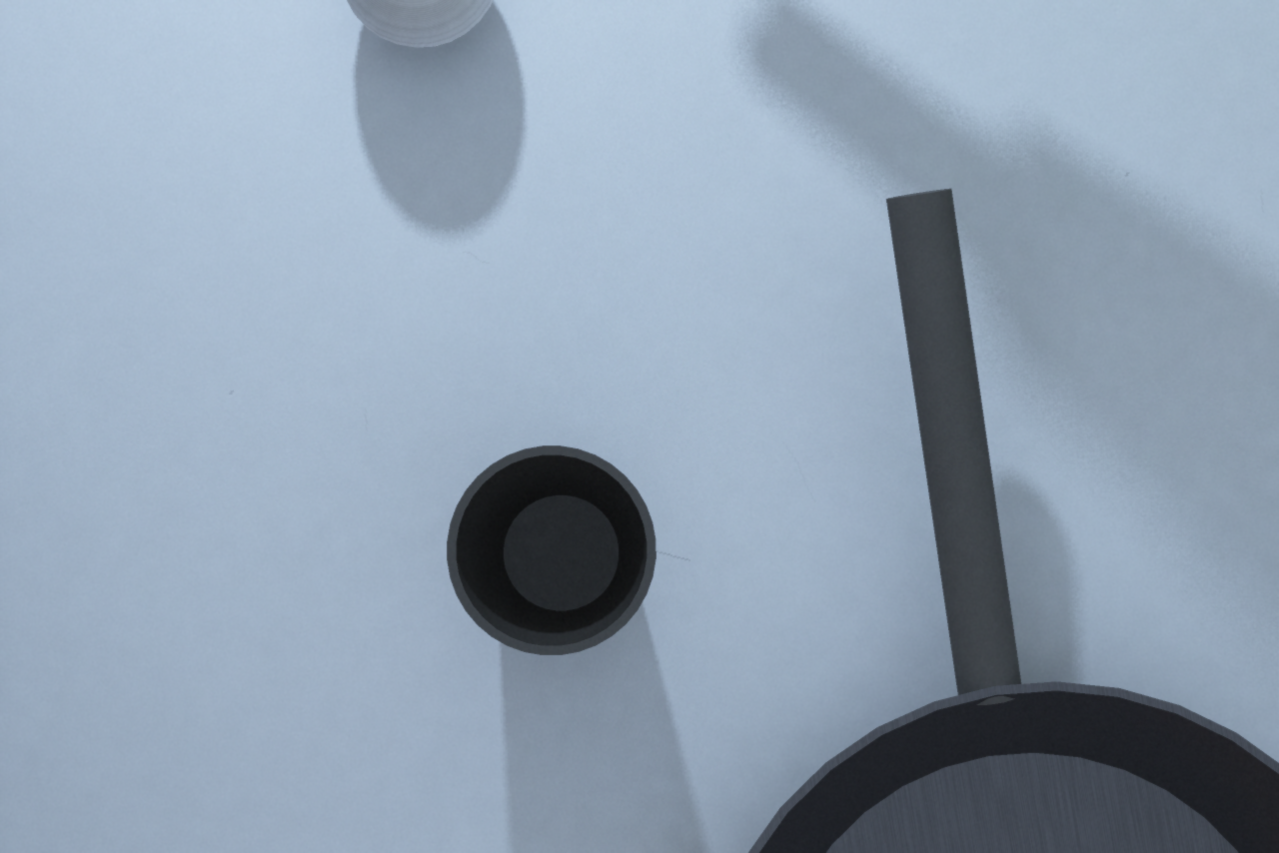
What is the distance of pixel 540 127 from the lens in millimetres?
778

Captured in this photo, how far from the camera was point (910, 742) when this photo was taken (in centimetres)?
73.0

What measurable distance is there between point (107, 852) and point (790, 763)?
0.244 meters

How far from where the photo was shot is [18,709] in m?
0.763

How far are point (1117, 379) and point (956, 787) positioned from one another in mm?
157

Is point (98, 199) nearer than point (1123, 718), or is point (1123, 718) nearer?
point (1123, 718)

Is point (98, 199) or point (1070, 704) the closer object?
point (1070, 704)

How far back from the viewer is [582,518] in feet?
2.505

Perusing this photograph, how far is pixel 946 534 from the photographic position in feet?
2.348

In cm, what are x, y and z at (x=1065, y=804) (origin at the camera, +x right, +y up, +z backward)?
(15.0, -13.3, -75.6)

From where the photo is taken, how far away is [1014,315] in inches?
30.40

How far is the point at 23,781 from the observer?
0.762m

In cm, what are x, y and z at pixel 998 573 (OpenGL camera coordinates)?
(12.0, -4.9, -71.7)

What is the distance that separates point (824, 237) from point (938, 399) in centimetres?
9.5

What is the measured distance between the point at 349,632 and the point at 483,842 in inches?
3.47

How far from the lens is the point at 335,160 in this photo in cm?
77.7
